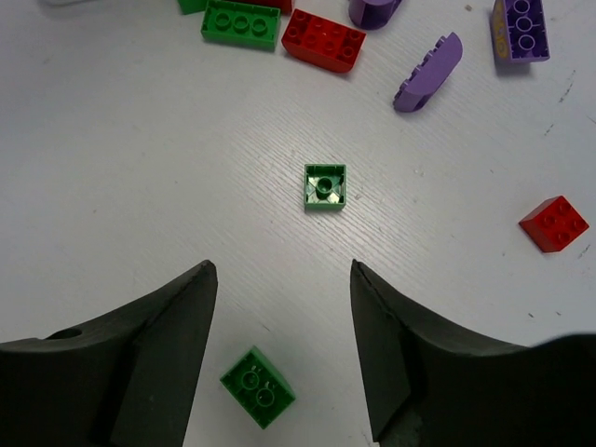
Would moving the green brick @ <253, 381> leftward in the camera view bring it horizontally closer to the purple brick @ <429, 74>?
no

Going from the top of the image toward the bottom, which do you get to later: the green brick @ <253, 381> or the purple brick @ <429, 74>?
the green brick

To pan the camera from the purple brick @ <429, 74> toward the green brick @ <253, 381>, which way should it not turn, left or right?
right

